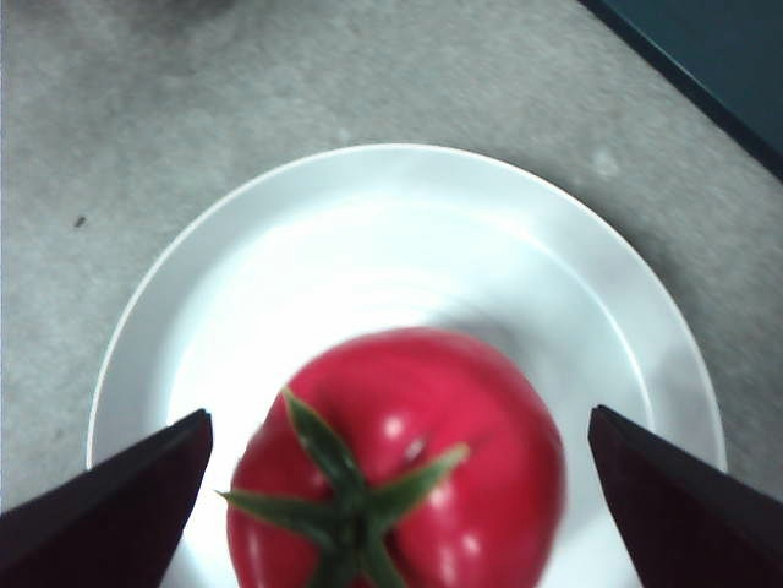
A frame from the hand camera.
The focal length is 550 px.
range to the tomato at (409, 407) from gripper tips: 6 mm.
